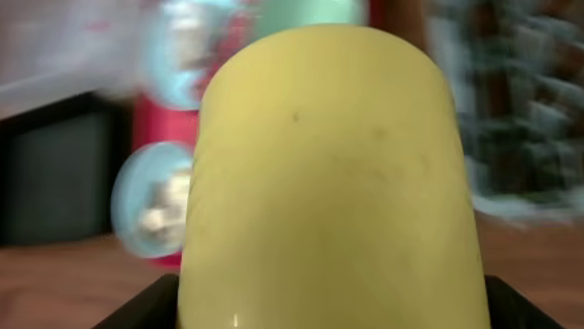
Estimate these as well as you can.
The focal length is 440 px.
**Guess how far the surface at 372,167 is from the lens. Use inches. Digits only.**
3.1

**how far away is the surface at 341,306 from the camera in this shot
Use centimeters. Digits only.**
7.1

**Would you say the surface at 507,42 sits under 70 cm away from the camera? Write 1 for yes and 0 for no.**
1

